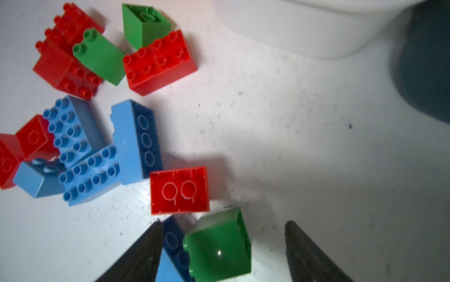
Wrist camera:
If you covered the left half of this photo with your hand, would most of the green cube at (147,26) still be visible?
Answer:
no
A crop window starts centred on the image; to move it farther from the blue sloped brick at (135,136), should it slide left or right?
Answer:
right
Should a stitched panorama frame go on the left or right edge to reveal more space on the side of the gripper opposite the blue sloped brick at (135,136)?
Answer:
right
